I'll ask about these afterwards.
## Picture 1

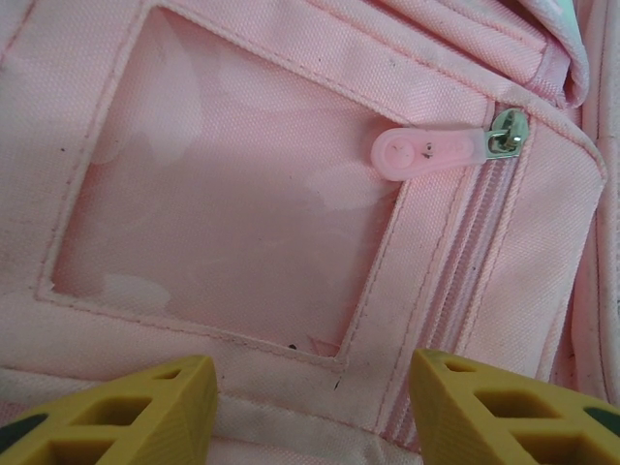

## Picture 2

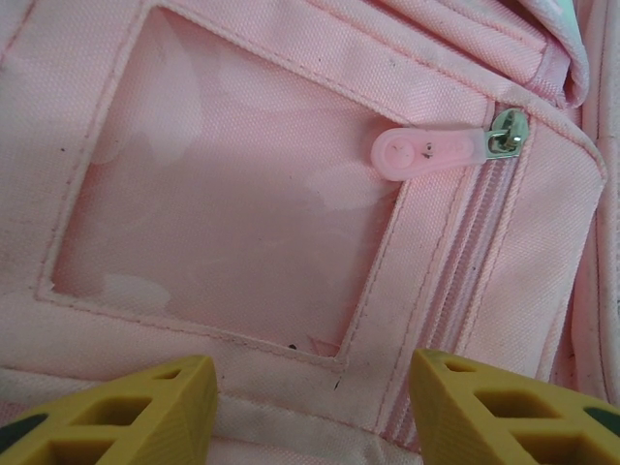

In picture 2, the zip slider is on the right.
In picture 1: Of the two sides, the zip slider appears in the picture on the right.
